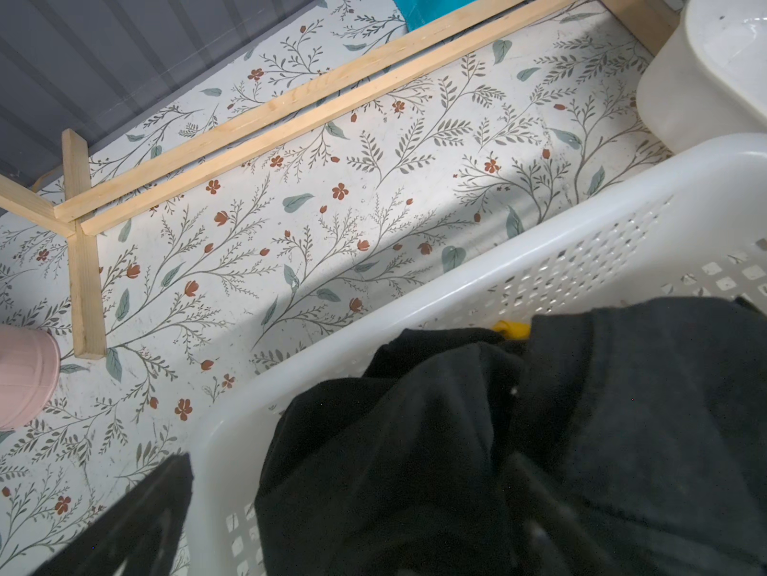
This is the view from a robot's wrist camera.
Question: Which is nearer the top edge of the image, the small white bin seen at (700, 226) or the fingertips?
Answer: the small white bin seen at (700, 226)

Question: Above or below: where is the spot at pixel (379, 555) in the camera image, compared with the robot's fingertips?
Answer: below

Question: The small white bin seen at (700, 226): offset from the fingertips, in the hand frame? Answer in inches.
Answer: right: 8.1; up: 1.3; forward: 4.7

